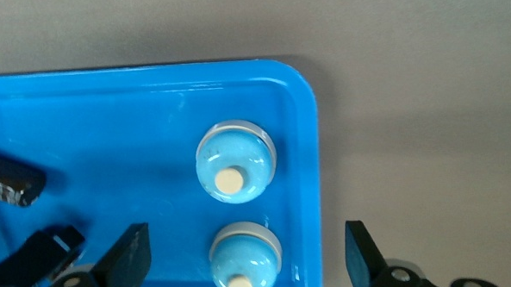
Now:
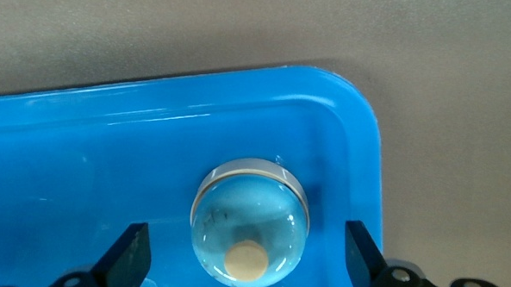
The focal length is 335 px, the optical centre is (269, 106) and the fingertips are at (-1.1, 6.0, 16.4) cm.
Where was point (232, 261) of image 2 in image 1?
[220, 180]
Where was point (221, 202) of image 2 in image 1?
[217, 144]
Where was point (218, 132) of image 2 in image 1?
[218, 101]
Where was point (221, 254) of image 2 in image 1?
[213, 176]
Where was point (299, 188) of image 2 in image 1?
[270, 141]
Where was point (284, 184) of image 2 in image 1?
[259, 137]
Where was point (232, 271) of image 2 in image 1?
[219, 187]
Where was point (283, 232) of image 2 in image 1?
[255, 166]
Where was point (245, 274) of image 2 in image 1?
[227, 188]
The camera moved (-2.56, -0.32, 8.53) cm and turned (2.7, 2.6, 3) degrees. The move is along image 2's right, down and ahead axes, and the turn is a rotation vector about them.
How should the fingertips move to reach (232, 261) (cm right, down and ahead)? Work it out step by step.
Same point in image 1: (220, 180)
Lens distortion: small
Corrected for the turn = (220, 180) rotated by (-2.7, -2.6, -3) degrees = (208, 200)
Parallax in y = 200 - 261 = -61 px
Pixels from centre = 200 - 106 = 94 px
Depth = (focal length * move down - pixels from centre * move ahead) / parallax = (335 * (-0.32) - 94 * 8.53) / (-61) = (-107.2 - 801.82) / (-61) = -909.02 / (-61) = 14.9 cm
Right of the camera = (x - centre x) * depth / focal length = (232 - 269) * 14.9 / 335 = -1.6 cm
Down from the camera = (y - centre y) * depth / focal length = (261 - 106) * 14.9 / 335 = 6.9 cm
From the fingertips = (right, down, depth) - fingertips = (-1.6, 6.9, 14.9) - (-1.1, 6.0, 16.4) = (-0.5, 0.9, -1.5) cm
Is that point where the fingertips would close? yes
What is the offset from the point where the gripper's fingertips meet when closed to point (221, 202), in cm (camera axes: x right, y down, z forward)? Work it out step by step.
Same point in image 1: (217, 144)
Lens distortion: small
Corrected for the turn = (217, 144) rotated by (-2.7, -2.6, -3) degrees = (203, 164)
Parallax in y = 164 - 202 = -38 px
Pixels from centre = 164 - 106 = 58 px
Depth = (focal length * move down - pixels from centre * move ahead) / parallax = (335 * (-0.32) - 58 * 8.53) / (-38) = (-107.2 - 494.74) / (-38) = -601.94 / (-38) = 15.8 cm
Right of the camera = (x - centre x) * depth / focal length = (221 - 269) * 15.8 / 335 = -2.3 cm
Down from the camera = (y - centre y) * depth / focal length = (202 - 106) * 15.8 / 335 = 4.5 cm
From the fingertips = (right, down, depth) - fingertips = (-2.3, 4.5, 15.8) - (-1.1, 6.0, 16.4) = (-1.2, -1.5, -0.6) cm
Is that point where the fingertips would close? maybe
